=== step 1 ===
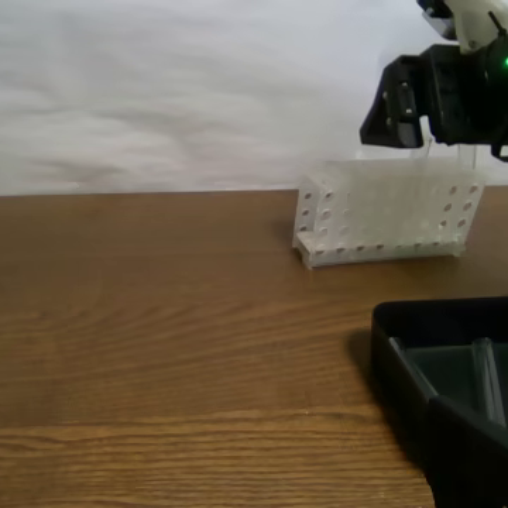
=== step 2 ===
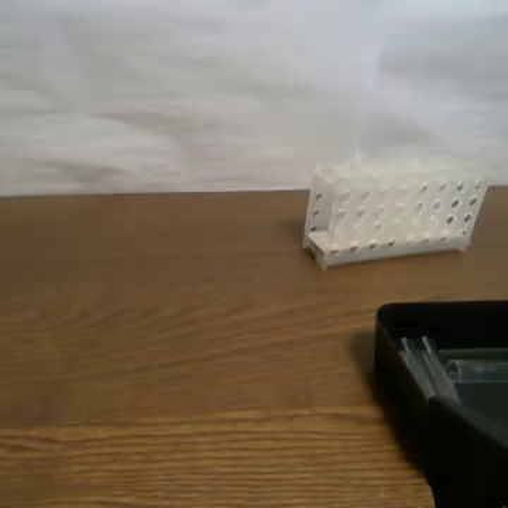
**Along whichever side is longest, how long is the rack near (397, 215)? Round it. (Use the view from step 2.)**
That's around 18cm.

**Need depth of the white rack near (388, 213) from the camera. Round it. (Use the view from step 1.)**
The depth is 46cm.

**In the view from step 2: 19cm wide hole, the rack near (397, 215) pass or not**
Yep.

